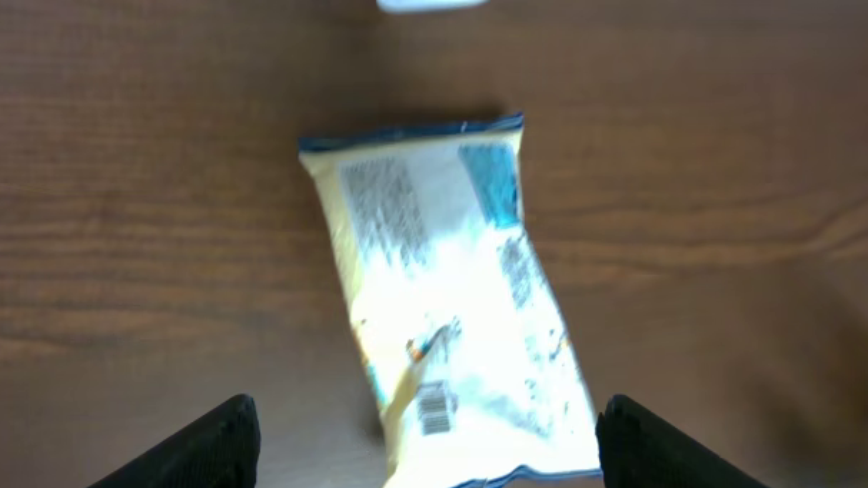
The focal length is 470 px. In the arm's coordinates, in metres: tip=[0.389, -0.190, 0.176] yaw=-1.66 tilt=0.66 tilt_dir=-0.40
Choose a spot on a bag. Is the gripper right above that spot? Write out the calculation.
Bag: pixel (455, 316)
Spot straight below the gripper: (348, 367)
Offset right in the picture ≈ 0.051 m
Offset up in the picture ≈ 0.029 m
Picture right, in the arm's axes = (cos(yaw), sin(yaw)) = (cos(-1.66), sin(-1.66)) = (-0.089, -0.996)
Picture up, in the arm's axes = (-sin(yaw), cos(yaw)) = (0.996, -0.089)
Move = offset right * picture right + offset up * picture up = 0.051 * (-0.089, -0.996) + 0.029 * (0.996, -0.089) = (0.024, -0.053) m
Goal = tip + move = (0.389, -0.190) + (0.024, -0.053) = (0.413, -0.243) m
Distance to move = sqrt(0.024^2 + (-0.053)^2) = 0.058 m
Lined up (within 0.02 m)? 0.058 >= 0.02, so no
